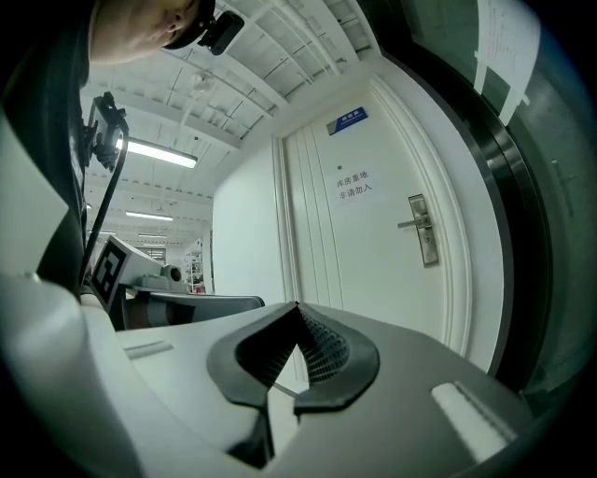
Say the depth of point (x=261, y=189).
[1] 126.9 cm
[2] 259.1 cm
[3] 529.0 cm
[1] 126.9 cm
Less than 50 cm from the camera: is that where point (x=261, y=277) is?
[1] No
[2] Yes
[1] No
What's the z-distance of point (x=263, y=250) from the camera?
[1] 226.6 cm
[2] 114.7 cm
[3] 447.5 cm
[2] 114.7 cm
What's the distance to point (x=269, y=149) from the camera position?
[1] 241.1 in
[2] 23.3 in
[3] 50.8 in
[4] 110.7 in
[3] 50.8 in
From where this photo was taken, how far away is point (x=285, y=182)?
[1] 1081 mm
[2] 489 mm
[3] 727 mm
[1] 1081 mm
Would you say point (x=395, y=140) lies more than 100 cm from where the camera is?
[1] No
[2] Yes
[1] No
